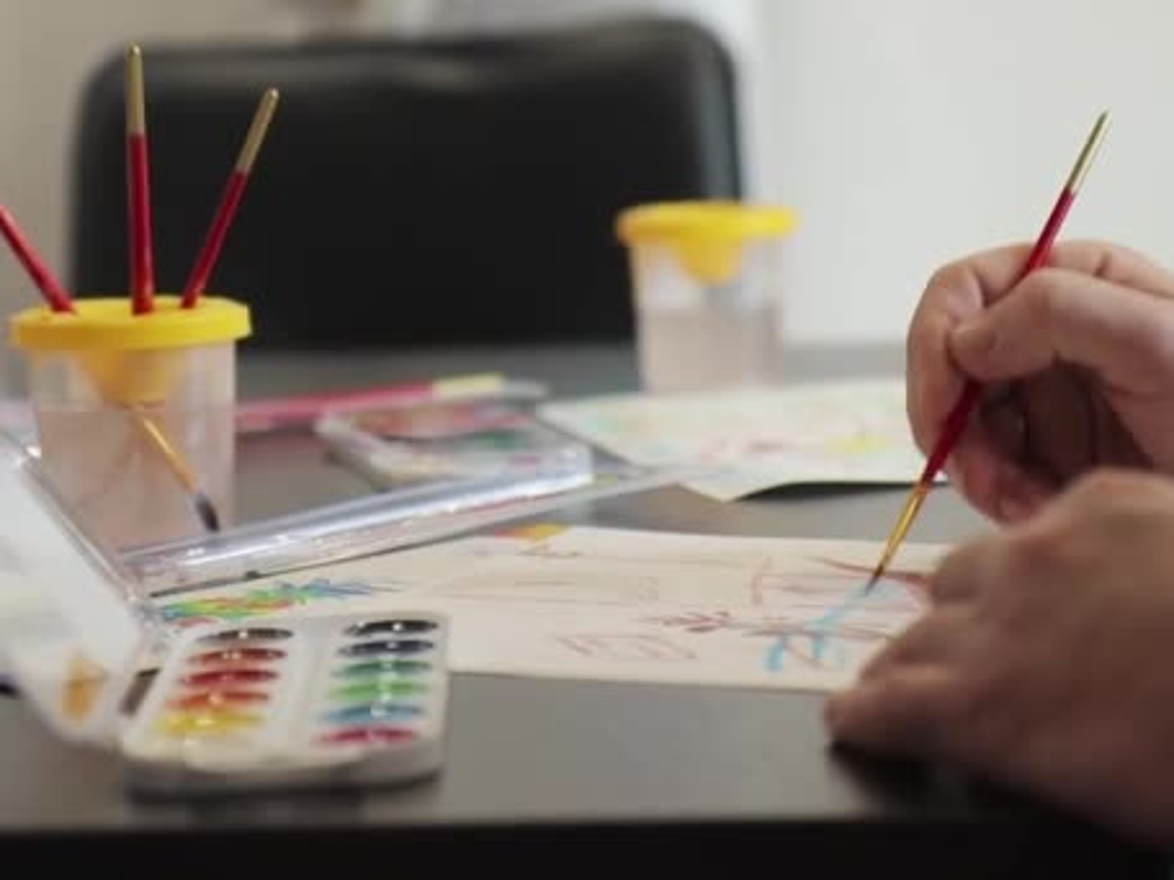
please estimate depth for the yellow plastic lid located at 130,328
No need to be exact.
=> ~1.04 meters
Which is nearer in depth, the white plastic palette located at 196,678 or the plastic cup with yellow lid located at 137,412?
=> The white plastic palette
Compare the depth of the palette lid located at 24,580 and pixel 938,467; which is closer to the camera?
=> The palette lid located at 24,580
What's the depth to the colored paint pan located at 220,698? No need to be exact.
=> ~0.83 meters
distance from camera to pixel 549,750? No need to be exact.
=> ~0.82 meters
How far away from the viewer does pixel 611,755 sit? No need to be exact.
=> ~0.81 meters
